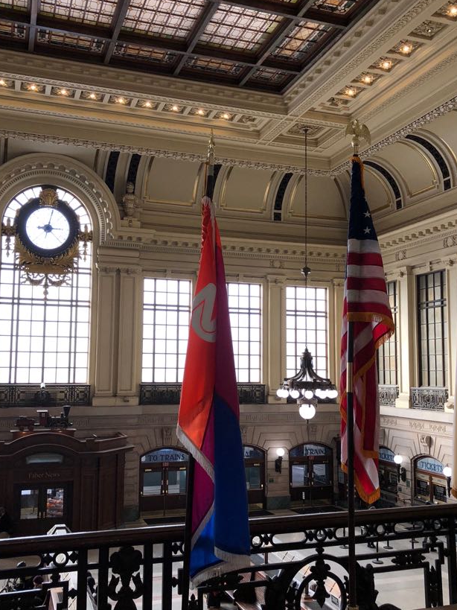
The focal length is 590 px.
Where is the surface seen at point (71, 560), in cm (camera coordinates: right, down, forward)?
(-75, 122, 277)

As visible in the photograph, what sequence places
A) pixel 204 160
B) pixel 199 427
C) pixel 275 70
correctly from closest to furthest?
1. pixel 199 427
2. pixel 275 70
3. pixel 204 160

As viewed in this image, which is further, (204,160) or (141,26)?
(204,160)

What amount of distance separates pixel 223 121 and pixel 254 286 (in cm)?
688

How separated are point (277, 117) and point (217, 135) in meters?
1.37

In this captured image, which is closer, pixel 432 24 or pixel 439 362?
pixel 432 24

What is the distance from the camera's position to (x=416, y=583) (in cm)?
1167

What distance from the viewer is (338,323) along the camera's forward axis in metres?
18.9

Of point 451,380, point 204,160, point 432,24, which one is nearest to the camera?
point 432,24

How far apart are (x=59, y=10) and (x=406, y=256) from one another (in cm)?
1132

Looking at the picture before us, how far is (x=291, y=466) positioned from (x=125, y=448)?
526 centimetres

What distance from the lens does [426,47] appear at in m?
9.00

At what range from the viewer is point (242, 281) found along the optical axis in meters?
17.6

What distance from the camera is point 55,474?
13.8m

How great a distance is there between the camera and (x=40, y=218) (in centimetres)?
1565

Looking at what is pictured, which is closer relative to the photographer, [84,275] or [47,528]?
[47,528]

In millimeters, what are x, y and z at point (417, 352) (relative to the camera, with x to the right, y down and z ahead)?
(5058, 1280, 15855)

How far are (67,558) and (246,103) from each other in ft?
31.0

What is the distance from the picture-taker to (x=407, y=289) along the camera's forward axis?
16.2m

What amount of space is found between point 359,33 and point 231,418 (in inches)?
287

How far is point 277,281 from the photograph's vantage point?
17.9 m

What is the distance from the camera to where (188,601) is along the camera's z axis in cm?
283

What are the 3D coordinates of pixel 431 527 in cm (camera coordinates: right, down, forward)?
(122, 134, 356)
